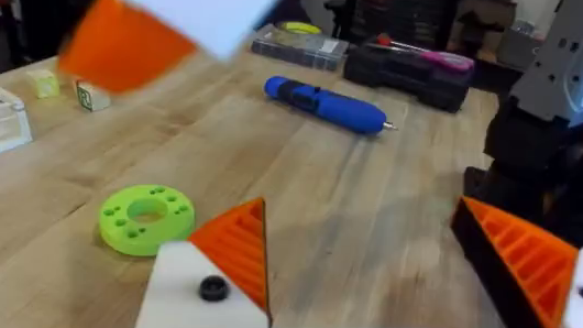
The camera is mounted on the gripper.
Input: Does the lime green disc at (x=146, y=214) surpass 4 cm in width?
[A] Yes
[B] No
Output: [A]
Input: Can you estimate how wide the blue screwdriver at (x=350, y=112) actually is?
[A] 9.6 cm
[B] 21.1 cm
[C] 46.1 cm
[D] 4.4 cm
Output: [D]
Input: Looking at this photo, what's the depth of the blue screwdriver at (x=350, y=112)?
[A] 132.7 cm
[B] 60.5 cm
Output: [B]
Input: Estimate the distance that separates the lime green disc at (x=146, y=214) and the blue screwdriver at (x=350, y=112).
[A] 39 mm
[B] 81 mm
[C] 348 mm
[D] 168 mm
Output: [C]
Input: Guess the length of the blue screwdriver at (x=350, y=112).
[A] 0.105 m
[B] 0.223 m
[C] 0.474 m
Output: [B]
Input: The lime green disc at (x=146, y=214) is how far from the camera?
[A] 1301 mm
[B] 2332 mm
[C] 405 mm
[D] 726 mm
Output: [C]
